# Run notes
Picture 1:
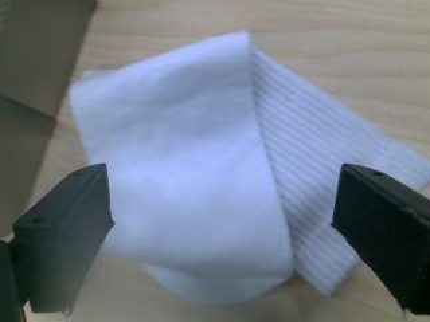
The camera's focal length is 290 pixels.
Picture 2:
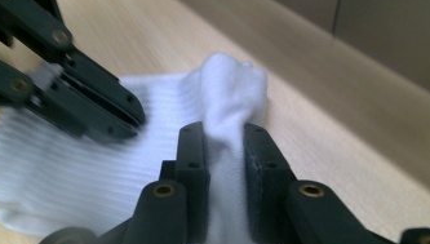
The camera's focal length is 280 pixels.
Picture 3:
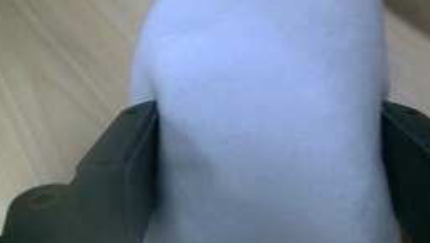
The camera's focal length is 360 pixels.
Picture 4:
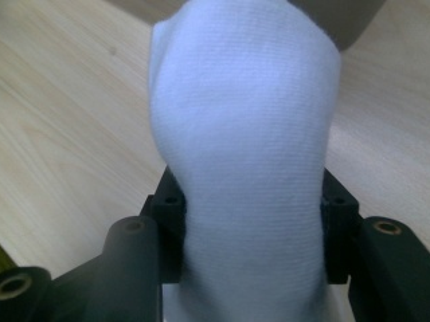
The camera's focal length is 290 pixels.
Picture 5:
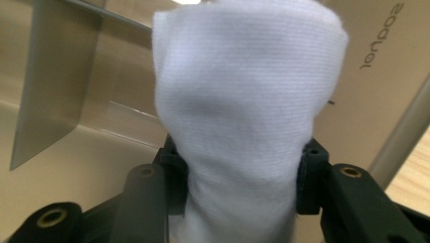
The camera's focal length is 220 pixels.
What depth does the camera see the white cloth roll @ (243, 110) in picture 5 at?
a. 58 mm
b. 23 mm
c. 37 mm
a.
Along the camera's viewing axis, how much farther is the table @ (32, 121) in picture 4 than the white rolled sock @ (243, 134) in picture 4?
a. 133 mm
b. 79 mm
a.
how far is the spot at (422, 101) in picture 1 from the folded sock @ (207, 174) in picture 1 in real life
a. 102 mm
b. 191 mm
a.
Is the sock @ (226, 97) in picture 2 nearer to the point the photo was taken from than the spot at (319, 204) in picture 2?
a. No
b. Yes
a.
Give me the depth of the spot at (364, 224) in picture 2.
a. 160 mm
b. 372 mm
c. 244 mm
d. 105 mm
d.
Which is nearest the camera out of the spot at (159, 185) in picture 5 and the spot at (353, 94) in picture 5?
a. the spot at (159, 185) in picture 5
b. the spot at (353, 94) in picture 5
a.
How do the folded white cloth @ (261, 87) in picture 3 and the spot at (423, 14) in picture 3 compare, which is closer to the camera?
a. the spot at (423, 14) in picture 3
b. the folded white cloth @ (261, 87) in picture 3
b.
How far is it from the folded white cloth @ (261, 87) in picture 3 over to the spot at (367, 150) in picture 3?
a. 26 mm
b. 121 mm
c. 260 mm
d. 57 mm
a.
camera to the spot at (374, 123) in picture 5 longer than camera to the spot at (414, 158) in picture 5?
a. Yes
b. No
b.
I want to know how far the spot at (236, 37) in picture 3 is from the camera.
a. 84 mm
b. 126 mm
a.
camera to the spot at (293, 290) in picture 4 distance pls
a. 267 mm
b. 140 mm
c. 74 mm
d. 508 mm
c.
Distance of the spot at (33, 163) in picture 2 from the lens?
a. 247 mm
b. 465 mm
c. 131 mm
c.
